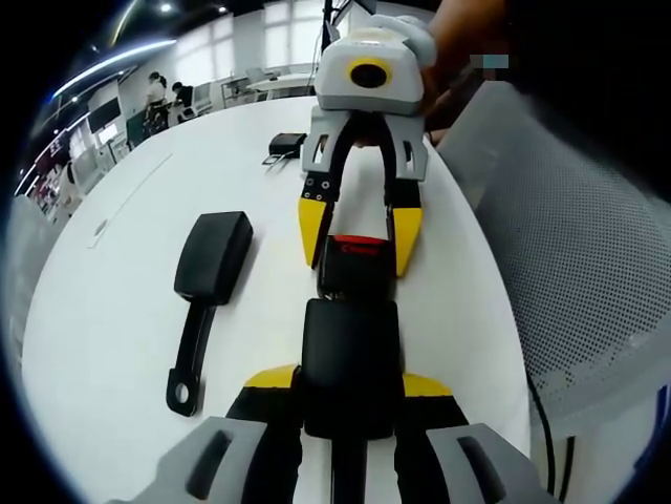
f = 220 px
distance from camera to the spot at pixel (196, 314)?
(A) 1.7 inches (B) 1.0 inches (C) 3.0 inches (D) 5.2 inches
D
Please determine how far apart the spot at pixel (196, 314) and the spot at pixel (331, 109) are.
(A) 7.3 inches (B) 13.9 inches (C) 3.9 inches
A
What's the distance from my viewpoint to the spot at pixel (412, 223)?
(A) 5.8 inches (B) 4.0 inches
A
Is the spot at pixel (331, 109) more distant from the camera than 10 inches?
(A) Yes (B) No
B
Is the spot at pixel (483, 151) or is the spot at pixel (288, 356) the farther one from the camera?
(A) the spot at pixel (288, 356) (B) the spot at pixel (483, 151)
B
